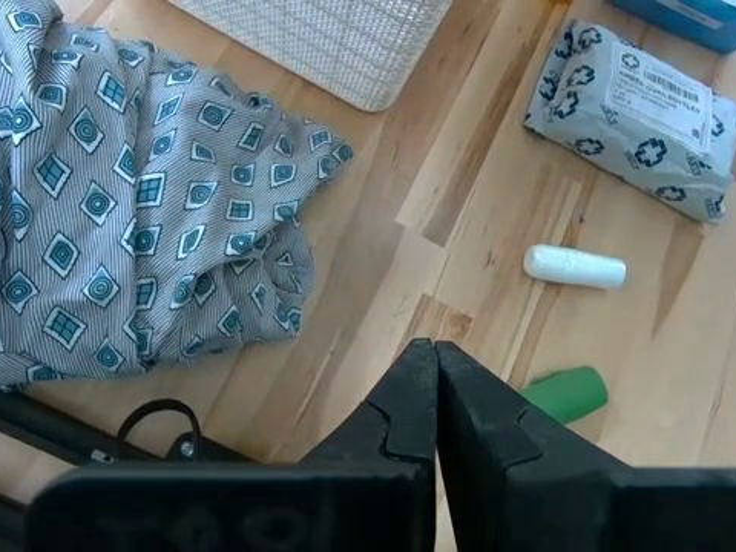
Between the surface at <635, 108> and the surface at <43, 416>, the nearer to the camera turns out to be the surface at <43, 416>.
Between the surface at <111, 348> and the surface at <313, 55>, the distance is 23.3 cm.
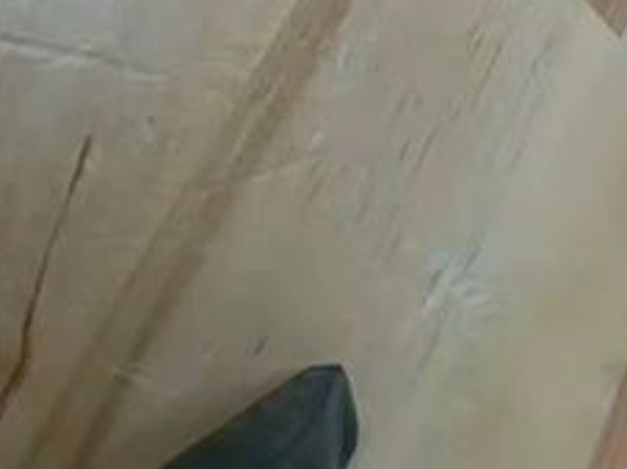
Between the surface at <9, 409> and the surface at <512, 48>, the nearer to the camera turns out to be the surface at <9, 409>.
Between the surface at <512, 48> and the surface at <244, 404>, the distance is 5.8 cm.
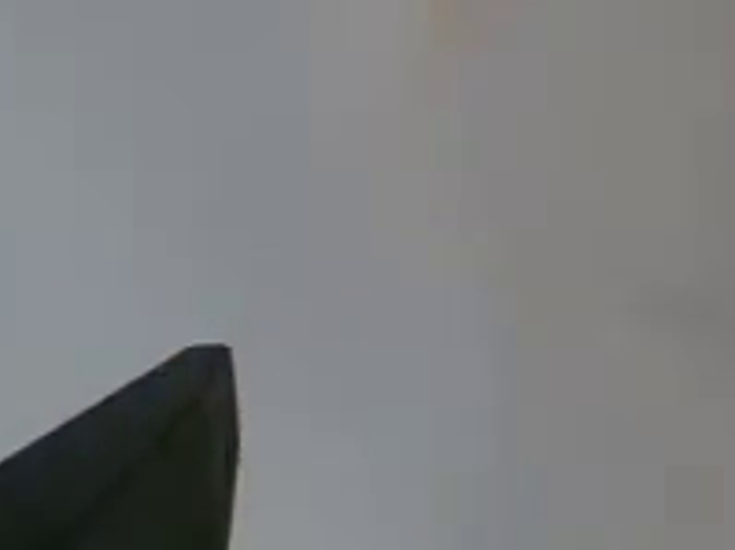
Between the surface at <9, 489> and the surface at <352, 311>, the nearer to the camera turns out to be the surface at <9, 489>.
Between the surface at <352, 311> and the surface at <489, 448>, the distance is 3.6 cm.
